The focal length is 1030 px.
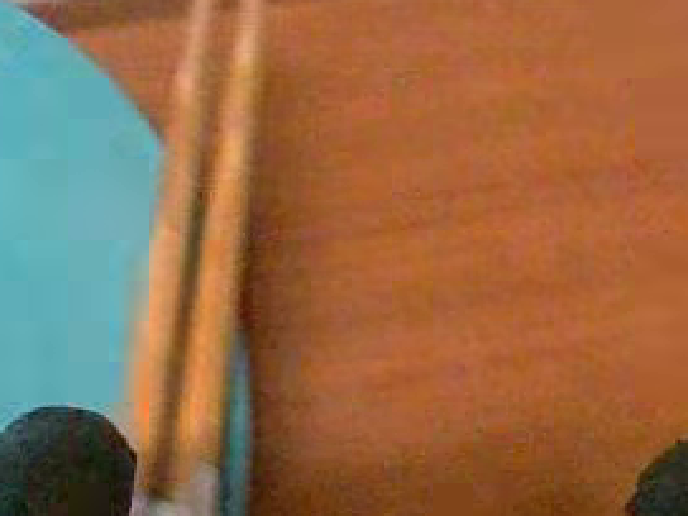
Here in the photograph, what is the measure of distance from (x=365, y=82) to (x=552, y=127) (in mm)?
43

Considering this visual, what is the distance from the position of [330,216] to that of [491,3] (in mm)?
87

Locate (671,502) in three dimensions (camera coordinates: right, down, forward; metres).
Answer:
(0.031, 0.023, 0.094)

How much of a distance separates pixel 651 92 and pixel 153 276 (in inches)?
5.82

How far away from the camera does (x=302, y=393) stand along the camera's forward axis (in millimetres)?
176

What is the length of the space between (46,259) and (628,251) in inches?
4.52

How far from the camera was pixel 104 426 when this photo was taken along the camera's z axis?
9.9 cm

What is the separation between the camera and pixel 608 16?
0.260m

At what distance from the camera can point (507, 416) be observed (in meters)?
0.179

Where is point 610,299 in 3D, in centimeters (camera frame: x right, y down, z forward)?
(5.2, 0.8, 19.9)

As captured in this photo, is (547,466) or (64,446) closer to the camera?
(64,446)

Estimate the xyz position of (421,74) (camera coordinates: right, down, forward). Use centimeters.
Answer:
(1.7, -4.2, 23.8)

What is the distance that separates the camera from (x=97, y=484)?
93mm

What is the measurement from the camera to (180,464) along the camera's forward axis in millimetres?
122

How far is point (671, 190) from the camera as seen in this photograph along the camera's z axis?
0.221 m

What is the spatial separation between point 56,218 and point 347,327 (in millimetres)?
56

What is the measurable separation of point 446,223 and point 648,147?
0.179 feet

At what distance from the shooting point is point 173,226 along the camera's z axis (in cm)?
14.4

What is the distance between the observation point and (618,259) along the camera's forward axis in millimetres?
206
